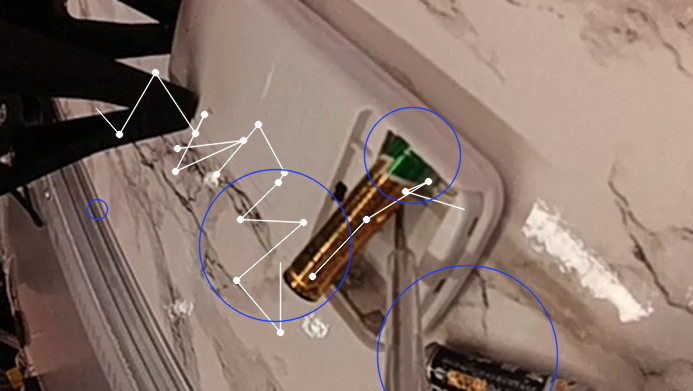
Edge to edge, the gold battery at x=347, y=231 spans 1.0 centimeters.
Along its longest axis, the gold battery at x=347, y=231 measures 4.1 centimeters.
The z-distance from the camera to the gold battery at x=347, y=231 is 12.6 centimeters.
